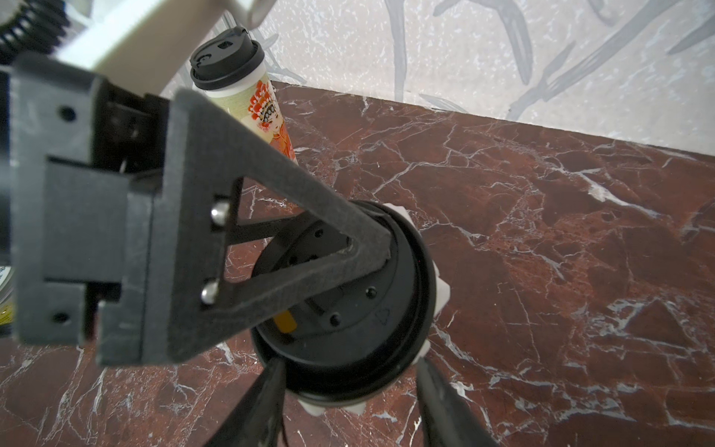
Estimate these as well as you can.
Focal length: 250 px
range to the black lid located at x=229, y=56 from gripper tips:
31.8 cm
